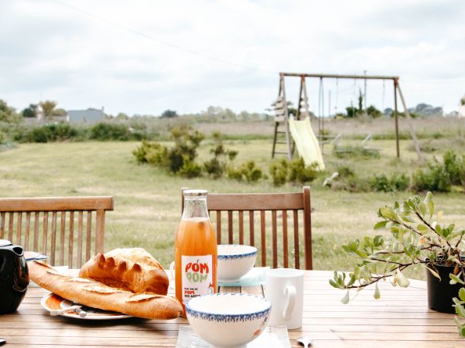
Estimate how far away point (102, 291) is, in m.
1.404
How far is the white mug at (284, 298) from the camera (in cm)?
132.1
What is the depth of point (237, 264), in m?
1.656
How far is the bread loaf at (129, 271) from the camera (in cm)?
149.6
